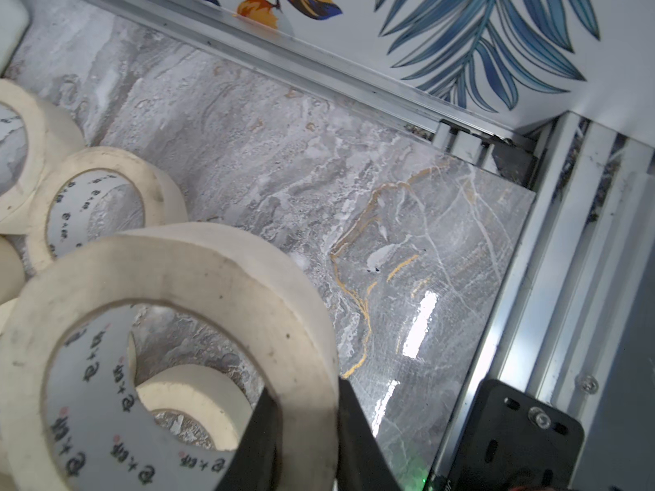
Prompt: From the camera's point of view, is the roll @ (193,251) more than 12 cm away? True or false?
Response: false

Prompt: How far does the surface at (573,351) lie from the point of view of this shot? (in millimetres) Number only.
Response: 224

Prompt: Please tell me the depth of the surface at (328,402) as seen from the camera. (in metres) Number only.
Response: 0.074

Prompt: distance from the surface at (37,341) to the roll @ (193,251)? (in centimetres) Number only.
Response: 5.8

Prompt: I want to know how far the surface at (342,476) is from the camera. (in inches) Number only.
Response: 3.0

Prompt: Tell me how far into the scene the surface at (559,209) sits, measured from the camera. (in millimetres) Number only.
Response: 235

